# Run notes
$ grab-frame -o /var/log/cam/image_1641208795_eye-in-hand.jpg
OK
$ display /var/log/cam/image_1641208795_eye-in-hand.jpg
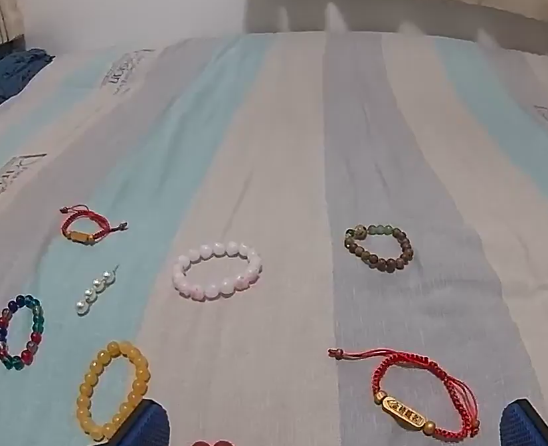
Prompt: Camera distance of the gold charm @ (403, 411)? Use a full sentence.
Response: In this image, the depth of the gold charm @ (403, 411) is roughly 8.8 in.

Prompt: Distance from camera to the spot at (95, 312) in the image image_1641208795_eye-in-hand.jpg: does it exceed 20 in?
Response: No.

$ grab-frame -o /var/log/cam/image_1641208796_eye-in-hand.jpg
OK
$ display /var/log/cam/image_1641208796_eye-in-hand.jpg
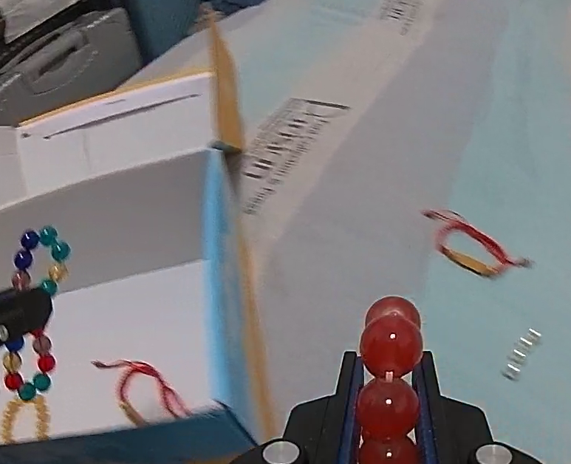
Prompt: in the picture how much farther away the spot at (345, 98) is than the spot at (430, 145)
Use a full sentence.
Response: The depth of the spot at (345, 98) minus the depth of the spot at (430, 145) comes out to 5.0 in.

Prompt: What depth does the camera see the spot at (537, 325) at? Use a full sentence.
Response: The spot at (537, 325) lies at roughly 12.5 in from the camera.

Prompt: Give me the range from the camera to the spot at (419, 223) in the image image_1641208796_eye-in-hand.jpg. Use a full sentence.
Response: The spot at (419, 223) in the image image_1641208796_eye-in-hand.jpg sits 16.9 in from the camera.

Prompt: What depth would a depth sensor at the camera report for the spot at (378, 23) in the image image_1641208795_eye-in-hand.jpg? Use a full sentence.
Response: The depth of the spot at (378, 23) in the image image_1641208795_eye-in-hand.jpg is 44.9 in.

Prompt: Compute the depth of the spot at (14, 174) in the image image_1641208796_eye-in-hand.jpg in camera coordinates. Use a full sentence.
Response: The range from the camera to the spot at (14, 174) in the image image_1641208796_eye-in-hand.jpg is 22.9 in.

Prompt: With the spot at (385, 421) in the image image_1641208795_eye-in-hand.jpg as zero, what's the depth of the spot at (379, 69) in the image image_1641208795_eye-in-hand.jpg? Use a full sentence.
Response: The spot at (379, 69) in the image image_1641208795_eye-in-hand.jpg is more remote from the camera than the spot at (385, 421) in the image image_1641208795_eye-in-hand.jpg by 25.7 in.

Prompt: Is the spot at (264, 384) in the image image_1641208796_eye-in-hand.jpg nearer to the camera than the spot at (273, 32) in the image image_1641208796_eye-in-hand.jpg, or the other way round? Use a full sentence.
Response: The spot at (273, 32) in the image image_1641208796_eye-in-hand.jpg and the spot at (264, 384) in the image image_1641208796_eye-in-hand.jpg differ in depth, and the closer of them is the spot at (264, 384) in the image image_1641208796_eye-in-hand.jpg.

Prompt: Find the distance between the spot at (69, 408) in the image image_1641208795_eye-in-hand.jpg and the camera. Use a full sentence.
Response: The estimated depth of the spot at (69, 408) in the image image_1641208795_eye-in-hand.jpg from the camera is 9.5 in.

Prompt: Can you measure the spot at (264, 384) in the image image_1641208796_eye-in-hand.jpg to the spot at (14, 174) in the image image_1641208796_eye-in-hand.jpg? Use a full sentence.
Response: Taking depth into account, the spot at (264, 384) in the image image_1641208796_eye-in-hand.jpg and the spot at (14, 174) in the image image_1641208796_eye-in-hand.jpg are 19.7 in apart.

